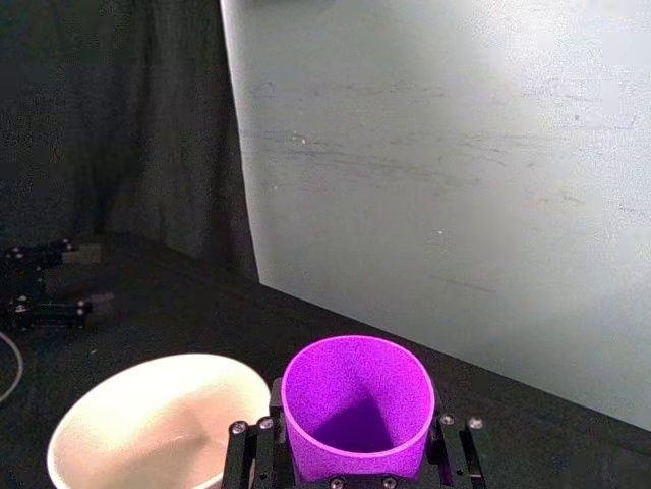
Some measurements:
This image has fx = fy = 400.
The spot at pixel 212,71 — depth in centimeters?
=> 83.0 cm
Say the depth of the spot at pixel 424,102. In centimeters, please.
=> 67.9 cm
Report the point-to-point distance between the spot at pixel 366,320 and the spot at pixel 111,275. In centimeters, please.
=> 51.7 cm
